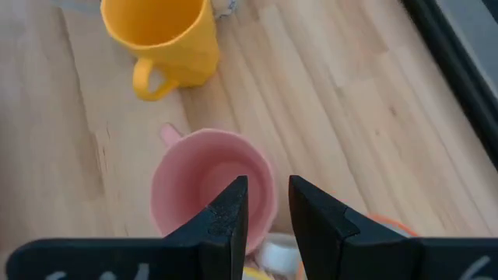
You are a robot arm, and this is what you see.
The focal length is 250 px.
Query: Would lining up on the pink mug at (212, 183) mean heading right? Reply YES or NO.
Result: NO
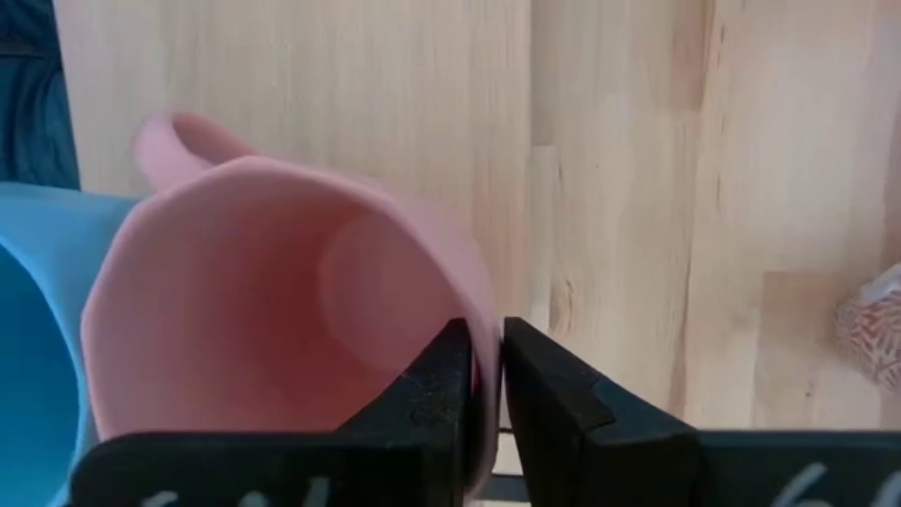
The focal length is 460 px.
Query: Would lining up on the pink mug at (268, 311) mean heading right? Reply YES or NO.
Result: NO
